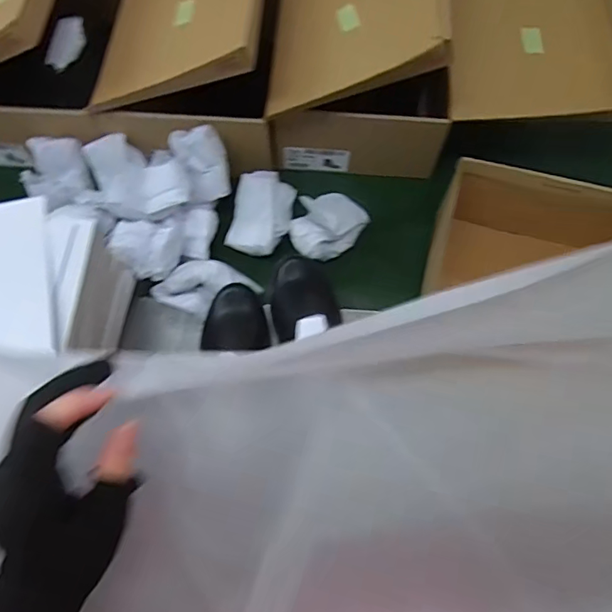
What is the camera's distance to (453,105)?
71.4cm

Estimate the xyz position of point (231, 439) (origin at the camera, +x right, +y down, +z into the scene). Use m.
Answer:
(-0.052, 0.093, 0.347)

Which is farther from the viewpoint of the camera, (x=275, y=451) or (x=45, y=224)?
(x=45, y=224)

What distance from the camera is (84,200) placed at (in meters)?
0.699

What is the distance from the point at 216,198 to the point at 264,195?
71mm

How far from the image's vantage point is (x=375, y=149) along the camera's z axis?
77.5 centimetres

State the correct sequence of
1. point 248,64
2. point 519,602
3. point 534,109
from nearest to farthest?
point 519,602
point 248,64
point 534,109

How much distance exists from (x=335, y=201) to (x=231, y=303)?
222mm

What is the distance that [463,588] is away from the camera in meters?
0.298

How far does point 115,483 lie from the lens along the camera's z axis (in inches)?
11.39

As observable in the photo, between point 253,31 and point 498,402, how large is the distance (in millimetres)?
545

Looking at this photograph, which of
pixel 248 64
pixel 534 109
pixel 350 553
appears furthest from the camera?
pixel 534 109

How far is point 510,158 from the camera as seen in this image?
1060 mm

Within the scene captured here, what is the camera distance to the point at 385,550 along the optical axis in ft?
1.060

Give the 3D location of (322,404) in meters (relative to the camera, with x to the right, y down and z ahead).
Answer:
(0.012, 0.071, 0.357)

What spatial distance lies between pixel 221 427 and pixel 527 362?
0.212 metres

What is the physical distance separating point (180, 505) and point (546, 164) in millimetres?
1012

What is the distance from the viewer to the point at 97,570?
30.0 centimetres

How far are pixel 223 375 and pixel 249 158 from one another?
46.8 cm

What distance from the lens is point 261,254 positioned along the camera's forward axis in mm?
711

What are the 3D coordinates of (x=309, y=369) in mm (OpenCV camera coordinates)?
(2, 46, 361)

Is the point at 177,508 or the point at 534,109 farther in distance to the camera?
the point at 534,109
